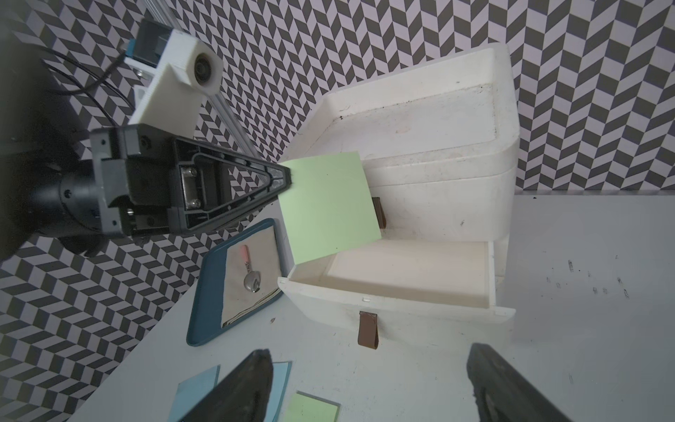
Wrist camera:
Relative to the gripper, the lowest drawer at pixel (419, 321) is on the right.
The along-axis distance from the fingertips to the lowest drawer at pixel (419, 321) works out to 3.9 inches.
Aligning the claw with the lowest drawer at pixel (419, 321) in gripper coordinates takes 2.3 inches right and 3.6 inches down.
